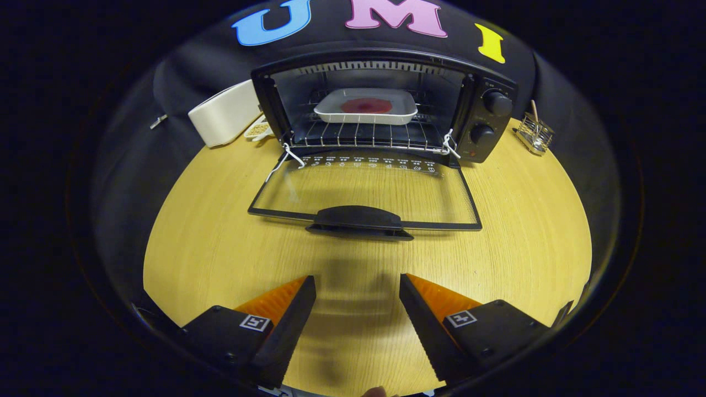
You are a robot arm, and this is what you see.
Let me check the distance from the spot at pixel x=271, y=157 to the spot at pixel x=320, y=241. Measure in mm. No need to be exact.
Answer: around 216 millimetres
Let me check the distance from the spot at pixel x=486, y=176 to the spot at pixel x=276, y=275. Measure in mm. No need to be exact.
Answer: around 352 millimetres
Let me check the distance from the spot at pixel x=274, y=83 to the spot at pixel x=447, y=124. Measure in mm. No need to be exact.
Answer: around 248 millimetres
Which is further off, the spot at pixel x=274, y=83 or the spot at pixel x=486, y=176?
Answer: the spot at pixel x=486, y=176
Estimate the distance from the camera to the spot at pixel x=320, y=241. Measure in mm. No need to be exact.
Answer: around 210 millimetres
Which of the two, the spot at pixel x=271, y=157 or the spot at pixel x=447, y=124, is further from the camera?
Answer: the spot at pixel x=271, y=157
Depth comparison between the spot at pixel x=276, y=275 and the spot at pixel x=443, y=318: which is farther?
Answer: the spot at pixel x=276, y=275
